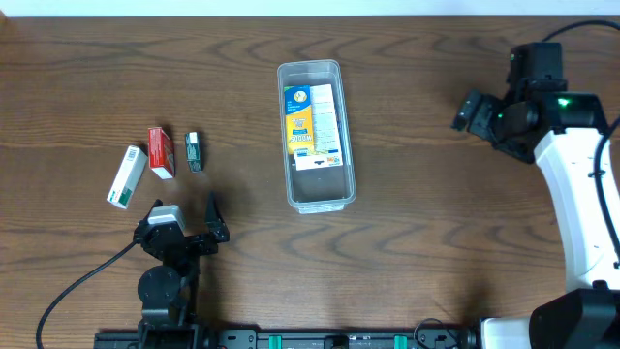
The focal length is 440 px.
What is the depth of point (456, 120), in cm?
71.3
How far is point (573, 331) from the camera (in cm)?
41.1
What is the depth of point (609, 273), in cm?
41.3
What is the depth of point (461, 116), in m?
0.711
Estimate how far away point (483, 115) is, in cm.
68.5
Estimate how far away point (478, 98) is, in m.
0.704
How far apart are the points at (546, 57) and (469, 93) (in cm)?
15.4
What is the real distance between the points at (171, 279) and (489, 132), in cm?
51.5
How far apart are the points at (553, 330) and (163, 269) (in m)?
0.474
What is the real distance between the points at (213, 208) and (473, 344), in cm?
46.8
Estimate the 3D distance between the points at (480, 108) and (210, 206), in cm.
45.7
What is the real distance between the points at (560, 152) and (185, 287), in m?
0.504
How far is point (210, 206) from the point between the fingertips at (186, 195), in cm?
6.8
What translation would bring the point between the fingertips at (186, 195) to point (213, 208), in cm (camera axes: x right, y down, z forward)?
5.7, 2.0, -4.5
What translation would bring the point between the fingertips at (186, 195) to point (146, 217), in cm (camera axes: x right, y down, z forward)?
-5.4, 3.5, -4.0
